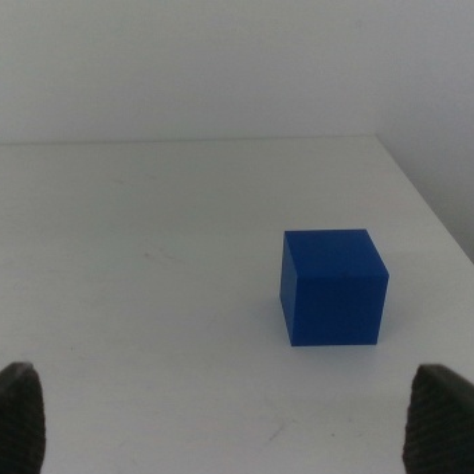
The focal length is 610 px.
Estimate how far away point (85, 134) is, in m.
0.63
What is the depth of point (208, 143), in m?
0.63
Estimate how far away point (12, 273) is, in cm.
43.1
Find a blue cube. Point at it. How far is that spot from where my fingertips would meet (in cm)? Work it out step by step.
Where the fingertips would meet: at (230, 402), depth ~ 11.9 cm
Blue cube: at (333, 286), depth ~ 34.1 cm
Forward = object depth - fingertip depth = 34.1 - 11.9 = 22.2 cm
Right of the fingertips ~ 7.0 cm
Down from the fingertips ~ -0.6 cm
Total distance = sqrt(forward**2 + right**2 + down**2) = sqrt(22.2**2 + 7.0**2 + (-0.6)**2) = 23.3 cm
